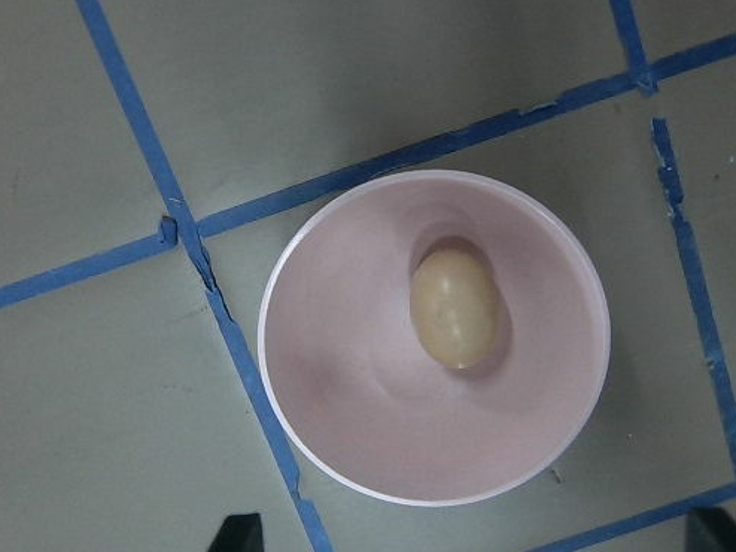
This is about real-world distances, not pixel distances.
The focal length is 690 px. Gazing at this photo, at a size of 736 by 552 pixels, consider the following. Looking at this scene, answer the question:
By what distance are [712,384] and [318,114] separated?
25.3cm

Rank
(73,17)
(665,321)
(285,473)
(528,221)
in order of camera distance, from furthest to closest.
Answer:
(285,473) > (665,321) > (73,17) > (528,221)

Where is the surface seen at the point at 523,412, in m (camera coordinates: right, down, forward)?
(0.074, 0.065, 0.325)

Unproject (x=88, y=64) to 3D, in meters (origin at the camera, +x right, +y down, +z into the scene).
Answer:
(-0.131, -0.100, 0.335)

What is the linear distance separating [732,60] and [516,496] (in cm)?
25.3

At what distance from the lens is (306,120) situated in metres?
0.339

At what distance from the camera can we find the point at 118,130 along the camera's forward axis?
13.46 inches

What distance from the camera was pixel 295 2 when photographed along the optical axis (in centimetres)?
32.6

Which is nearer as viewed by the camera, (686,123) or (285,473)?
(686,123)

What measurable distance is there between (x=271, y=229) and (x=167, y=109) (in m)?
0.075

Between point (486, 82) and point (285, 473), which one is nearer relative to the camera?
point (486, 82)

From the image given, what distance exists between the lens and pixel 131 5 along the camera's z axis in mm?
329

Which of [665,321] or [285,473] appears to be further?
[285,473]

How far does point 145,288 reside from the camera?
0.360 m

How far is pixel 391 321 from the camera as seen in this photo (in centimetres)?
35.2

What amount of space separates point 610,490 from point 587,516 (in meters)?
0.020

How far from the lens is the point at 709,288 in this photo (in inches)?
13.81

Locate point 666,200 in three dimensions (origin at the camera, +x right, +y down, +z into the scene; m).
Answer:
(0.152, -0.038, 0.341)

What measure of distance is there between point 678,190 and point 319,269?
0.608 feet

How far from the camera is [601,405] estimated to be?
36.7 centimetres

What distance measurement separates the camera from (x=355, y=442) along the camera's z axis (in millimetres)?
321

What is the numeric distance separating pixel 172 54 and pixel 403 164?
0.396 feet

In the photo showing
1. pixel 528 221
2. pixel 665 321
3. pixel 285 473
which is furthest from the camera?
pixel 285 473
